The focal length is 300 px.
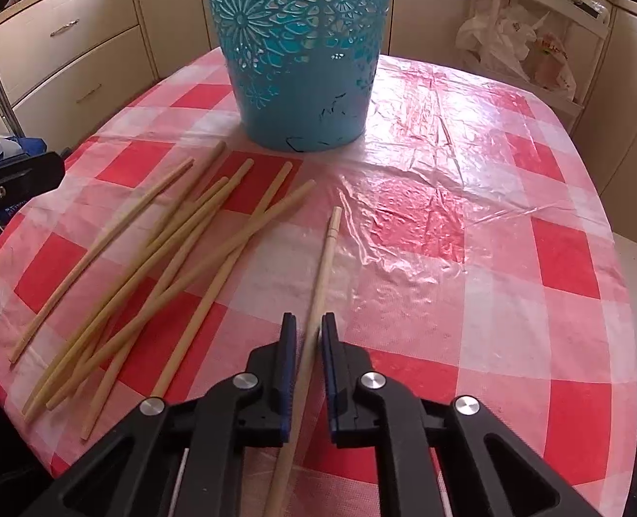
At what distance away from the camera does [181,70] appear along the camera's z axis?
1.034 ft

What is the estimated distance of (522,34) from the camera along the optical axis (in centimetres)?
44.7

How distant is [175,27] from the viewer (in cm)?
91.1

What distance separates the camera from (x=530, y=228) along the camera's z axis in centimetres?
16.5

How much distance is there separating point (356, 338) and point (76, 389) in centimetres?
14.4

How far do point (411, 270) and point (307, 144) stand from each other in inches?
4.44

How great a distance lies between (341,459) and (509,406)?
79mm

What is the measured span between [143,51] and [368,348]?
1.59m

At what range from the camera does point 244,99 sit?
181mm

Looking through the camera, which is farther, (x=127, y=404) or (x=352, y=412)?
(x=127, y=404)

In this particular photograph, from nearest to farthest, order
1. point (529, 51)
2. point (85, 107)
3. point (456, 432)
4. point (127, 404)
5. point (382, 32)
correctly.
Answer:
point (456, 432) < point (127, 404) < point (382, 32) < point (529, 51) < point (85, 107)

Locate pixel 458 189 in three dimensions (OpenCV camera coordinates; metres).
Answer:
(0.094, -0.046, 0.184)

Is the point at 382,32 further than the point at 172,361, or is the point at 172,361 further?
the point at 382,32

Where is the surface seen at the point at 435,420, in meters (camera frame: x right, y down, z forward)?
(0.032, 0.044, 0.068)

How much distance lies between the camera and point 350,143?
211 mm

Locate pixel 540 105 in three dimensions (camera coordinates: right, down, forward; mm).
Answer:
(288, -193, 270)

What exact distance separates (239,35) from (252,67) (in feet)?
0.08

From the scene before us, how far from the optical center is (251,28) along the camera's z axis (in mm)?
126

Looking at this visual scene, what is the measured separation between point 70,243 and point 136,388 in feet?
0.40

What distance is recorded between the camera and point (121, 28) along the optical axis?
2.665 ft

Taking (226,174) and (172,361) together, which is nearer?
(172,361)

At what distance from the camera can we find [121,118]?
0.25 meters

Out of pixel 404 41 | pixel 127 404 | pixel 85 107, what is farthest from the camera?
pixel 85 107
